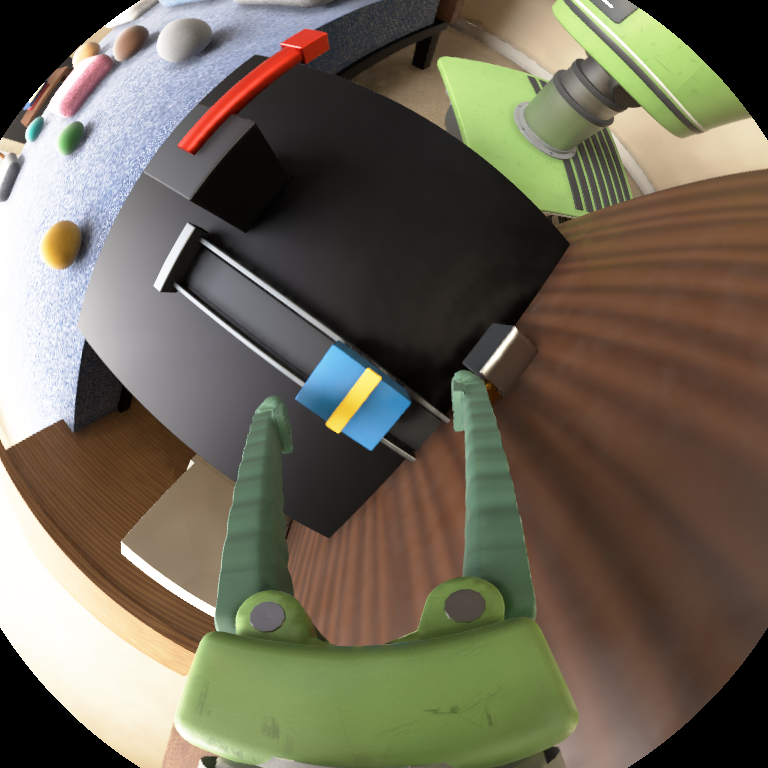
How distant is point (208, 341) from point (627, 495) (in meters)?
0.408

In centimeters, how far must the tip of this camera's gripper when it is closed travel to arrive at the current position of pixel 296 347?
11.9

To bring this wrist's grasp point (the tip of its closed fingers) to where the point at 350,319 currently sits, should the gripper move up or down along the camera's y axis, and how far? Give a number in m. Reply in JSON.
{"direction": "up", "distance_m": 0.090}

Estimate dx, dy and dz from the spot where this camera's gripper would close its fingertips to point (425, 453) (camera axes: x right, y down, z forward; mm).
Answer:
(60, 62, 76)

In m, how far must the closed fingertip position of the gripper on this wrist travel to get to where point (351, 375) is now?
0.033

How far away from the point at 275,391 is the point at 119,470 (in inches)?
31.47

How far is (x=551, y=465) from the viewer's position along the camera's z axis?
150mm

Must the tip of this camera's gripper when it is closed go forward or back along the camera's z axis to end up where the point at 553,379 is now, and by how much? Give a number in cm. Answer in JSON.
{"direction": "back", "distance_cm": 3.8}

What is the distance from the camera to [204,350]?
29.2cm

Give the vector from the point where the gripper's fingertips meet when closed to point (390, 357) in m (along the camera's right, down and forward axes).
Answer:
(0.020, -0.048, 0.076)

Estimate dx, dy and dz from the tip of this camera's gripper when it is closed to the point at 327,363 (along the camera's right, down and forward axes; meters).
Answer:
(-0.038, -0.037, 0.006)

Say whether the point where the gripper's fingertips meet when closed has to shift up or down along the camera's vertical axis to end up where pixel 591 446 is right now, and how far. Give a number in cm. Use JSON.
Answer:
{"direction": "down", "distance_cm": 1.9}

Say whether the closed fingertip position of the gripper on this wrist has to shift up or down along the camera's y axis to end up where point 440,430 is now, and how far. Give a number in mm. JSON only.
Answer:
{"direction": "down", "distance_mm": 36}

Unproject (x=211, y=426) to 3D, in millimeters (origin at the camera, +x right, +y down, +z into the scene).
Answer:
(-233, 57, 317)

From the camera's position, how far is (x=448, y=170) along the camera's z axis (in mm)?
254

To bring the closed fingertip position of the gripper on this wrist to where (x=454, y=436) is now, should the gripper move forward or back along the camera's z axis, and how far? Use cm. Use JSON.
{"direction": "forward", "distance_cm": 4.6}

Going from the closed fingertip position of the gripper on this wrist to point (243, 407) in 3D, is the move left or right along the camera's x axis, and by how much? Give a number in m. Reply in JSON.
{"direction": "left", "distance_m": 0.165}

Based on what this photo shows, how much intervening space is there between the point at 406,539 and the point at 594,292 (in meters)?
0.295

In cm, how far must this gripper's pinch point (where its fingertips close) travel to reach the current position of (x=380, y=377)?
2.7

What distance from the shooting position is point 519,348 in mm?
232
